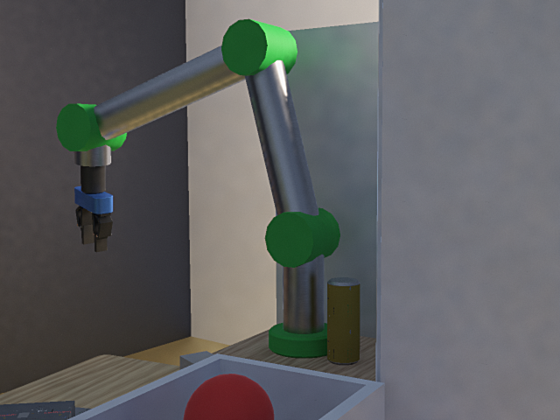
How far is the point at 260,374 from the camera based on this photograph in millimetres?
753

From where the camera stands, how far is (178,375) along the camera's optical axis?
0.72 metres

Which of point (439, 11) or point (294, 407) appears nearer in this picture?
point (439, 11)

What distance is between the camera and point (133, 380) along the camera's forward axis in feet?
3.52

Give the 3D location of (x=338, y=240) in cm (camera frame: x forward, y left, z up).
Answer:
(123.2, -10.1, -5.2)

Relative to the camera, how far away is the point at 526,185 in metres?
0.67

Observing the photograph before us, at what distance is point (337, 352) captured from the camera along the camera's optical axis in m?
1.14

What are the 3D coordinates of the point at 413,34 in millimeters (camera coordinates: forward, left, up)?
(671, -126, 165)

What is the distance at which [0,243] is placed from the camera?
3.55m

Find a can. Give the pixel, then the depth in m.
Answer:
(343,320), 1.128 m

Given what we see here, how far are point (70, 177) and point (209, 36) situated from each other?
1.23 meters

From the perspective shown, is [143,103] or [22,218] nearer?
[143,103]

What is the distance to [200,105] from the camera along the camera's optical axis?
174.66 inches

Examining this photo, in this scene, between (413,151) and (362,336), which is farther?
(362,336)

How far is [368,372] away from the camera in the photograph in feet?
3.62

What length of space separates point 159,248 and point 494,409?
381.7 centimetres

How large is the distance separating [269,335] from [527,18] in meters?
0.72

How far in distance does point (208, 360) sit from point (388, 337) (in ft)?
0.66
